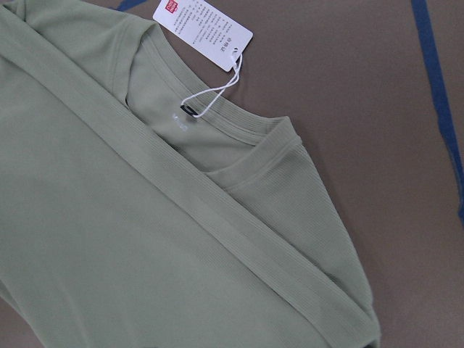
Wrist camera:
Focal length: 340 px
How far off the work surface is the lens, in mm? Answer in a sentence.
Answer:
It's 291 millimetres up.
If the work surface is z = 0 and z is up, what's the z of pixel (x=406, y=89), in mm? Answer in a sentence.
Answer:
It's 0 millimetres up.
